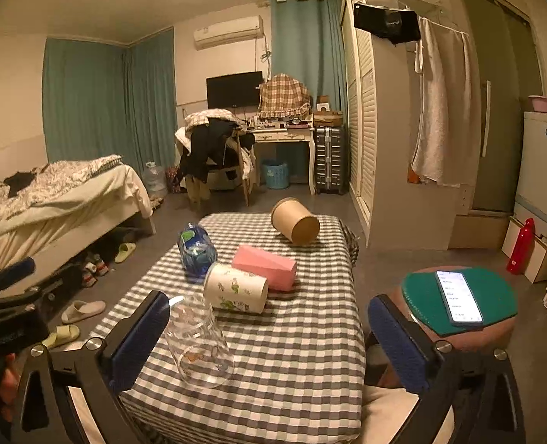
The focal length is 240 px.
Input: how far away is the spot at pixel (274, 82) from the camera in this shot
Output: It's roughly 2.47 m from the lens.
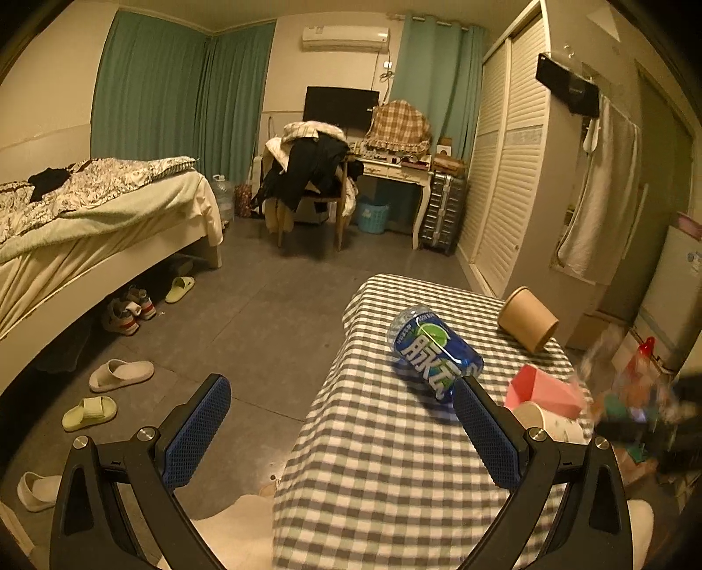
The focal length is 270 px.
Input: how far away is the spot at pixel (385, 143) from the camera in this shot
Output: It's roughly 2.14 m from the lens.
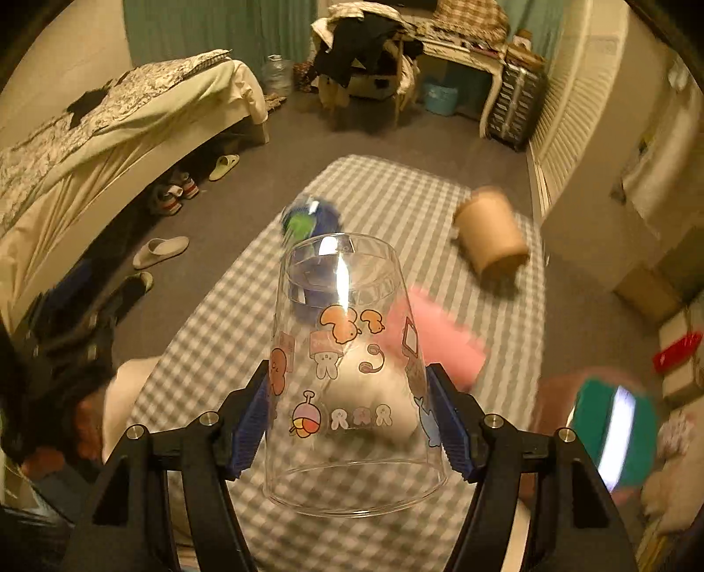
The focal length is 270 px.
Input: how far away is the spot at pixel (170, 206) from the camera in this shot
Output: It's roughly 1.09 m from the lens.
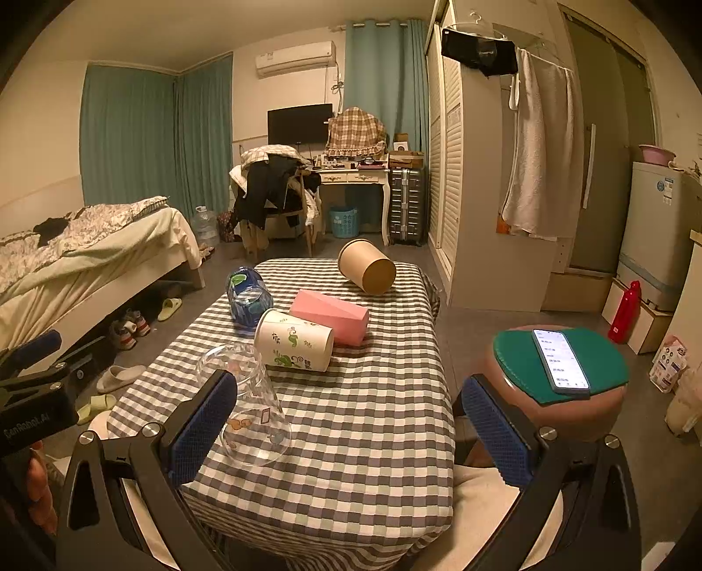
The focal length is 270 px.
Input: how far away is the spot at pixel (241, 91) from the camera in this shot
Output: It's roughly 2.40 m from the lens.
